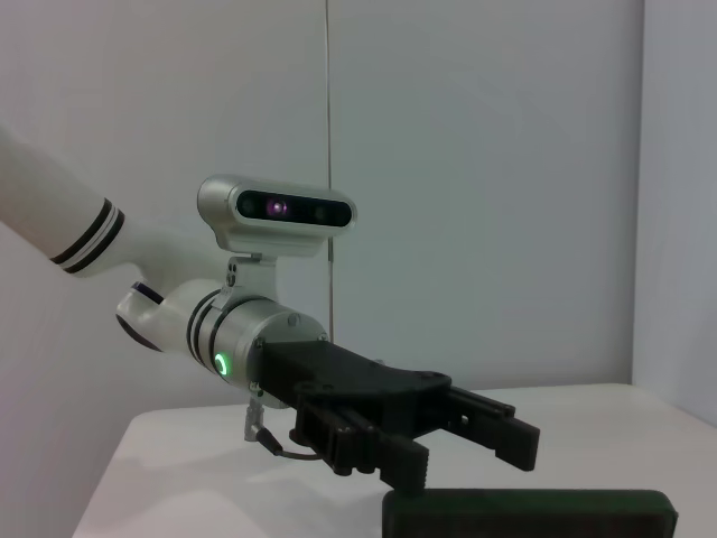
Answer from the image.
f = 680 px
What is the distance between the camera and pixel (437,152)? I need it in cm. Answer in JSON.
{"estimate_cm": 78.1}

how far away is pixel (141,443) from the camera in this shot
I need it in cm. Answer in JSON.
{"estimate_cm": 65.9}

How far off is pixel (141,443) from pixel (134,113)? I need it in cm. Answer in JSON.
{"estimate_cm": 33.6}

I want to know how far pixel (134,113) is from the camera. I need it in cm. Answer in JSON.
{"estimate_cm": 71.3}

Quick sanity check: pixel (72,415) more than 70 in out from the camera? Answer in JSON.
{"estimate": false}

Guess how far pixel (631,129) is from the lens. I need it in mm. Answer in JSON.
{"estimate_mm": 820}

